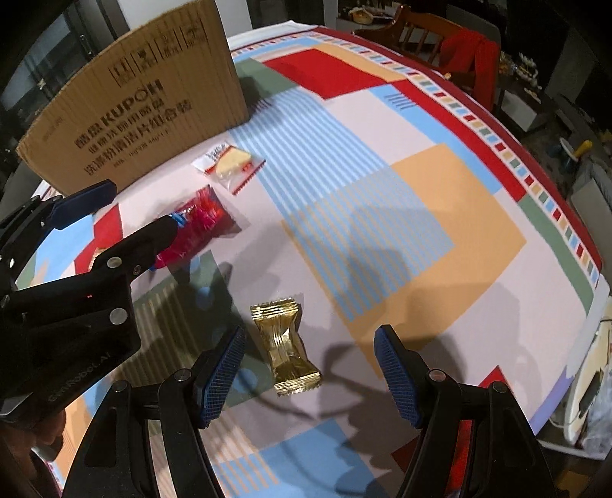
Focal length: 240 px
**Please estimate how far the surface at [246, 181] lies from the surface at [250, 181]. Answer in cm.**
The straight-line distance between the surface at [246, 181] and the surface at [250, 181] is 0.3 cm.

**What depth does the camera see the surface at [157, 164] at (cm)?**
The surface at [157, 164] lies at roughly 19.6 cm from the camera.

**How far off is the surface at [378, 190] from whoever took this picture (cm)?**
In camera coordinates, the surface at [378, 190] has a depth of 17.0 cm.

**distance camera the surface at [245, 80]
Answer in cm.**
Seen from the camera, the surface at [245, 80] lies at a depth of 24.9 cm.

